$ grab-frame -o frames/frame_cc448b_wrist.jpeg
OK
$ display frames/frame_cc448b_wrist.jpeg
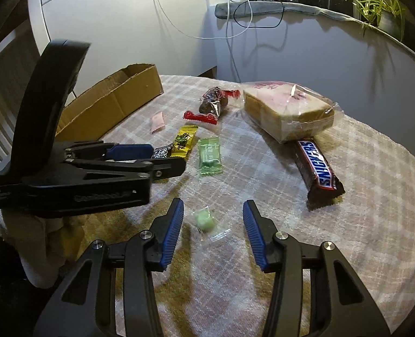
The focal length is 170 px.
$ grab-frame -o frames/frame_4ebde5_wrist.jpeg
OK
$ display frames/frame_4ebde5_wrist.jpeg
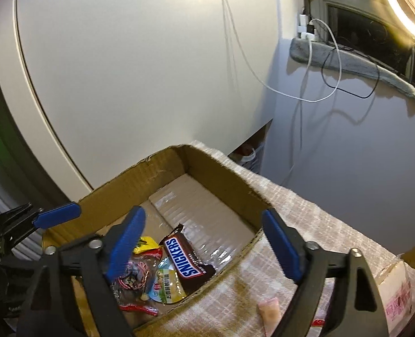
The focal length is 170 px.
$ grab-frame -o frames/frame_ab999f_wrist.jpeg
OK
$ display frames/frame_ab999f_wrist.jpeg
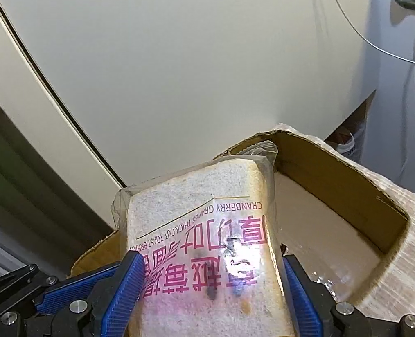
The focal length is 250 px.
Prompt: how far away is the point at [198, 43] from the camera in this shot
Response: roughly 23.2 cm

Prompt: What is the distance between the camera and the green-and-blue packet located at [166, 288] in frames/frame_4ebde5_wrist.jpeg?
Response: roughly 14.5 cm

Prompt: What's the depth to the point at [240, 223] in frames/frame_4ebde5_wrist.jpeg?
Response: roughly 21.3 cm

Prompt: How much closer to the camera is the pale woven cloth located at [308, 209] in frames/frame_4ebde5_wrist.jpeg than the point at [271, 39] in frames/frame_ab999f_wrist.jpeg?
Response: 6.5 cm

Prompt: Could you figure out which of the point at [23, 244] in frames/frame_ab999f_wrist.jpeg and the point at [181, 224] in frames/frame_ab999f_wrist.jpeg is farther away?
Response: the point at [23, 244] in frames/frame_ab999f_wrist.jpeg

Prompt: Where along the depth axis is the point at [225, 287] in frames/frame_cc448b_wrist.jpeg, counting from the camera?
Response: roughly 10.1 cm

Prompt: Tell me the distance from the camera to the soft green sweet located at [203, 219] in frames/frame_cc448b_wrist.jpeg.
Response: roughly 12.9 cm

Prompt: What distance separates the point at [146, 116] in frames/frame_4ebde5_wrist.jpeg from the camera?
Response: roughly 25.8 cm

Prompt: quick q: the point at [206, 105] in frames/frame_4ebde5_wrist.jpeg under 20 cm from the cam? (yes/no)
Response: no

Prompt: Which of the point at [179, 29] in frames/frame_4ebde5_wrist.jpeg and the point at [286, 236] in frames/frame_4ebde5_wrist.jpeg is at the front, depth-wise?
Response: the point at [286, 236] in frames/frame_4ebde5_wrist.jpeg

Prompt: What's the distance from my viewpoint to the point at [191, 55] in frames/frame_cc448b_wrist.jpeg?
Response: roughly 56.5 cm

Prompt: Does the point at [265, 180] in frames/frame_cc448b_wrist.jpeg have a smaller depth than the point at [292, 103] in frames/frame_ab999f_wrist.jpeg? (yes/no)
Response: yes

